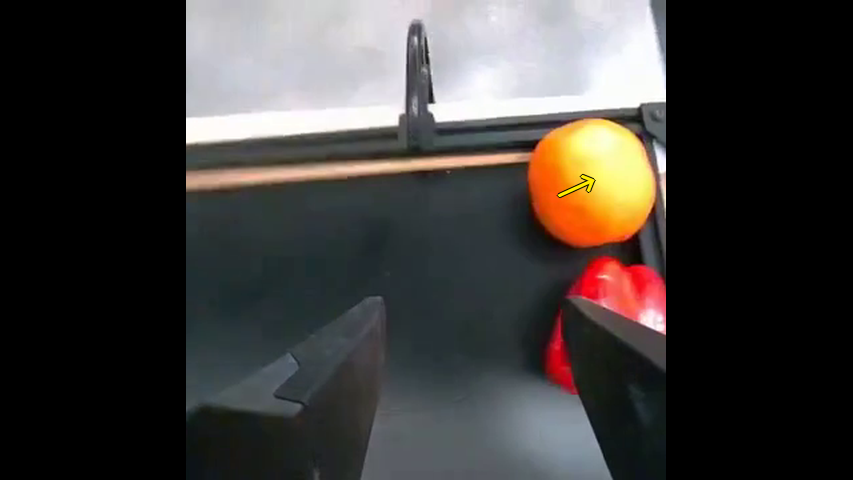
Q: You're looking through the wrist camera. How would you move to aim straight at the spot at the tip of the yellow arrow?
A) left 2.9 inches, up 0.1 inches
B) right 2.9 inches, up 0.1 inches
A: B
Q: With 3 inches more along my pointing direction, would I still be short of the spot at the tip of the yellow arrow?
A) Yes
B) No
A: A
